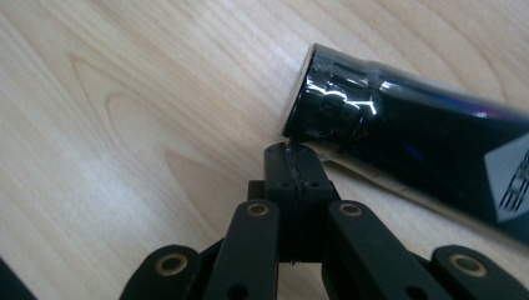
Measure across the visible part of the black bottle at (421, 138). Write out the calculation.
Real size ≈ 4.4 cm
Opposite edges: (400, 193), (442, 87)
Apparent size = sqrt((442 - 400)^2 + (193 - 87)^2) = 114 px
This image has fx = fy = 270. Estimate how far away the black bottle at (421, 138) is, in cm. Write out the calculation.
Depth = focal length * real size / apparent size = 270 * 4.4 / 114 = 10.4 cm
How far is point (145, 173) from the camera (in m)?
0.135
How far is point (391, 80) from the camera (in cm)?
10.2
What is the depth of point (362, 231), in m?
0.063
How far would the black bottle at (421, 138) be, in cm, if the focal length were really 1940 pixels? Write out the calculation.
Depth = focal length * real size / apparent size = 1940 * 4.4 / 114 = 74.9 cm
